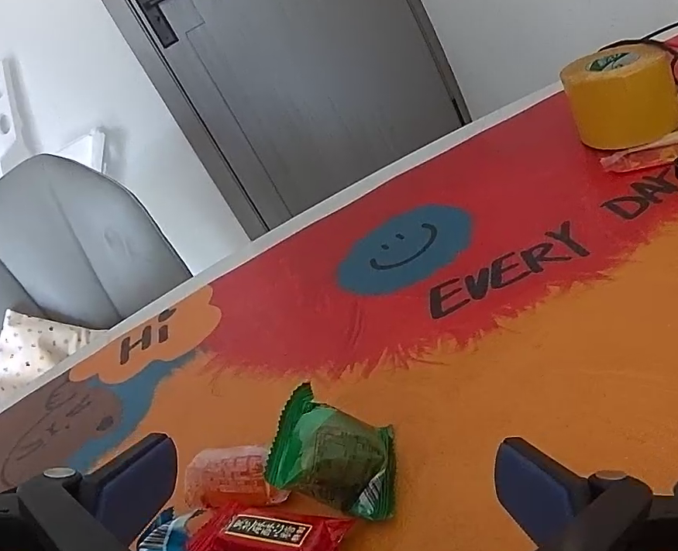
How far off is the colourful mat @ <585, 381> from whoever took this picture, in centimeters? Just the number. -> 21.9
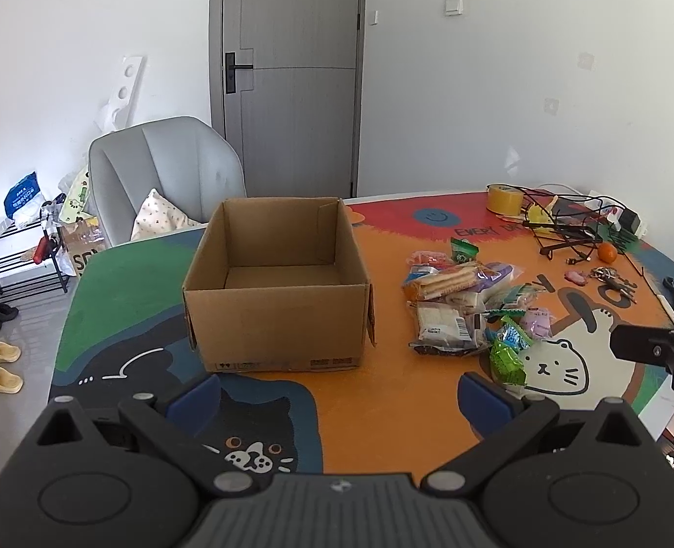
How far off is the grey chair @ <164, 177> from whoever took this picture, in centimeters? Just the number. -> 91.4
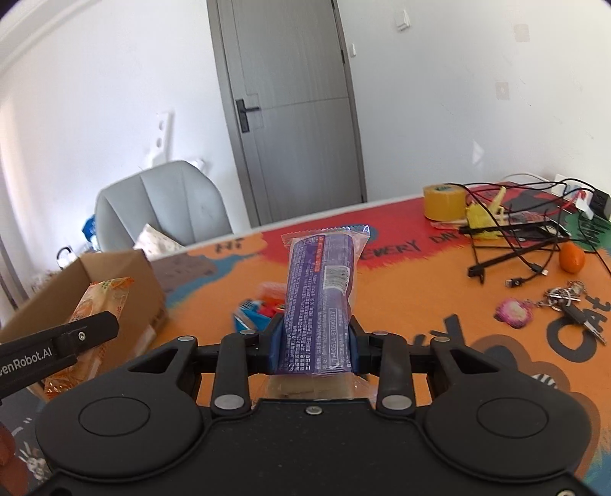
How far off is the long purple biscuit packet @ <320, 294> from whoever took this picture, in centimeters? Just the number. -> 13.2
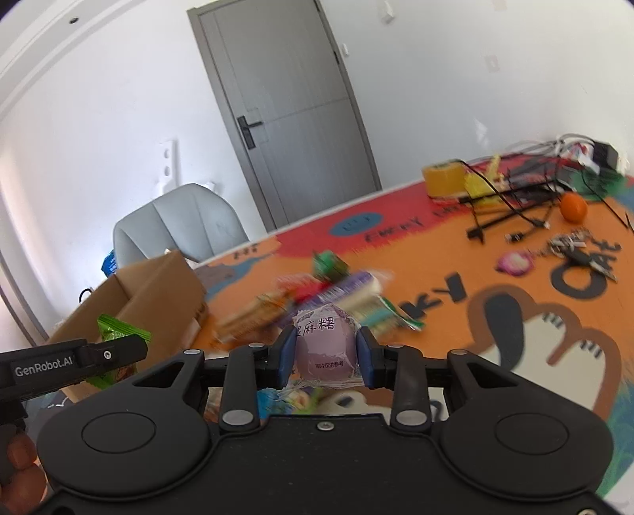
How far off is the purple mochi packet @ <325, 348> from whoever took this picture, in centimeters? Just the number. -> 11.8
